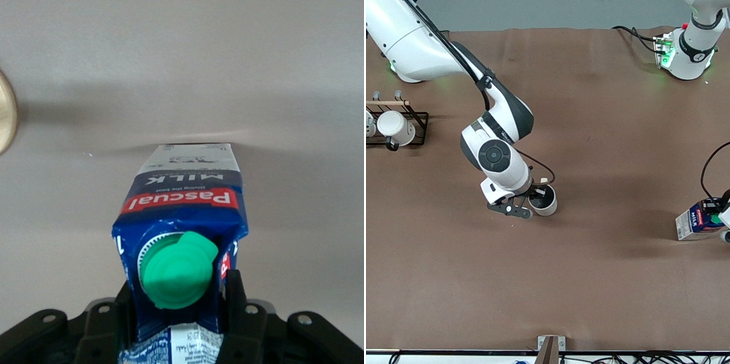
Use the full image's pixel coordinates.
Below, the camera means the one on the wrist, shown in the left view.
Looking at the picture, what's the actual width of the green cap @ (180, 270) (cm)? Just about 3.2 cm.
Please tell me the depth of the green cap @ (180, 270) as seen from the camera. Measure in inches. Somewhere near 4.8 in.
